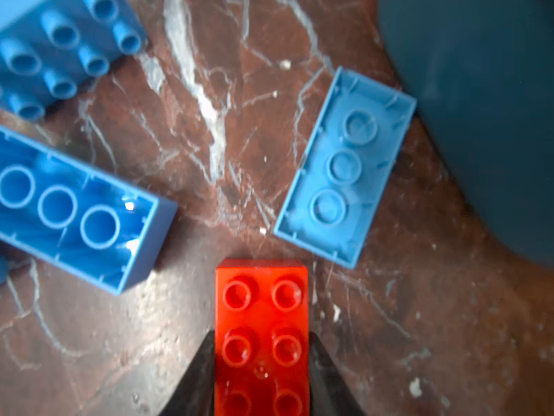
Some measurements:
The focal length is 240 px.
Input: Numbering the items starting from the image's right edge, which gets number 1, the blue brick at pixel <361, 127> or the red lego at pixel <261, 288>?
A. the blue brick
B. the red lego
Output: A. the blue brick
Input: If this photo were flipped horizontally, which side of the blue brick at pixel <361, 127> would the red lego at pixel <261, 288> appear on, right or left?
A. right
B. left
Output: A. right
